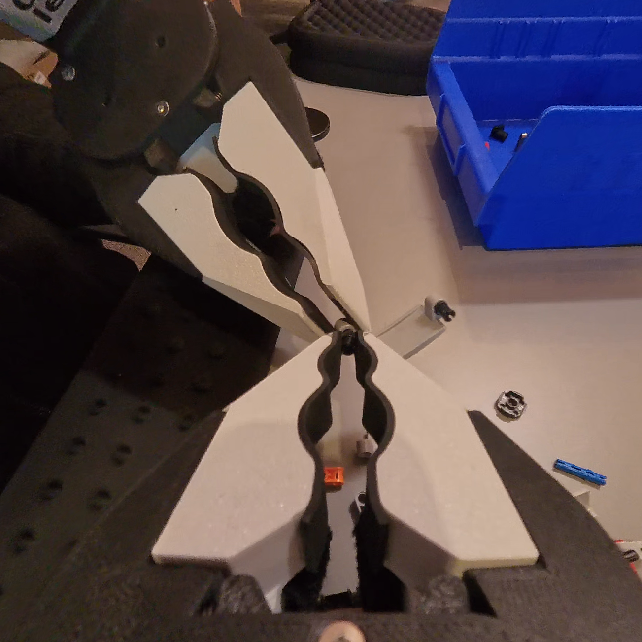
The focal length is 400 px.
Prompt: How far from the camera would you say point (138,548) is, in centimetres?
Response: 6.2 centimetres

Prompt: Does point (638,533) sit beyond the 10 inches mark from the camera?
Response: no

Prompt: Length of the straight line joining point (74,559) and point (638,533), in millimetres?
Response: 230 millimetres

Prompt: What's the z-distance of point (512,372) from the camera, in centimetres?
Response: 23.0 centimetres

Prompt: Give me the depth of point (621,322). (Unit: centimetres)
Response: 25.1 centimetres

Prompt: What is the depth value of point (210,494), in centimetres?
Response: 7.1 centimetres

